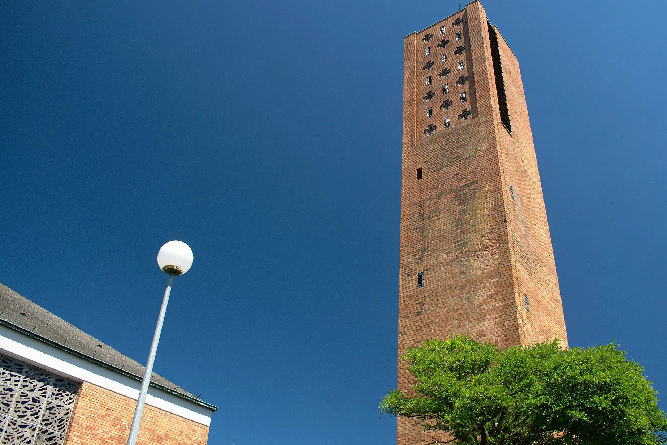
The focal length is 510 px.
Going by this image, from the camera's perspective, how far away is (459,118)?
91.6 ft

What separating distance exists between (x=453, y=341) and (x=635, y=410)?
15.4 feet

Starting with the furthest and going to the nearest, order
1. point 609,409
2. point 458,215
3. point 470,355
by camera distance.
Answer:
point 458,215 > point 470,355 > point 609,409

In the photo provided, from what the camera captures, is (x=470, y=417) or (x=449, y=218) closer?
(x=470, y=417)

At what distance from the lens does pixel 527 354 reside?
13458 millimetres

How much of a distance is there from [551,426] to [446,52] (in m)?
26.0

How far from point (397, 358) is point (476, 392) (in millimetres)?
9695

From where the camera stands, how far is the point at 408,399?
46.9 ft

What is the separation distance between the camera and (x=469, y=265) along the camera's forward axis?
22.1m

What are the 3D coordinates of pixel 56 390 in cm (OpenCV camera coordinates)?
(-712, 432, 1322)

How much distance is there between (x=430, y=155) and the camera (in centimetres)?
2758

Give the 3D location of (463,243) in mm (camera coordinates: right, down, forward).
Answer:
(5836, 921, 22961)

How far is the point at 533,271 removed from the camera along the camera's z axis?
2354 cm

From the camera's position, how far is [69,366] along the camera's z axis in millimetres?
13595

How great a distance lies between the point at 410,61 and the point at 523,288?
19027mm

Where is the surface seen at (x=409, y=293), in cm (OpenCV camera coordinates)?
(349, 323, 2341)

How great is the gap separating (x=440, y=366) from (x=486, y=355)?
129 centimetres

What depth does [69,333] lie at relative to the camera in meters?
16.3

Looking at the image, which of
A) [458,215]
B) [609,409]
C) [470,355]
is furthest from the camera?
[458,215]

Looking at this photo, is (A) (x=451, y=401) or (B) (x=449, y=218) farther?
(B) (x=449, y=218)

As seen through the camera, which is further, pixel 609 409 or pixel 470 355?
pixel 470 355

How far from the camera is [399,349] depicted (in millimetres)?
22055

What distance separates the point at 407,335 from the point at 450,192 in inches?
294
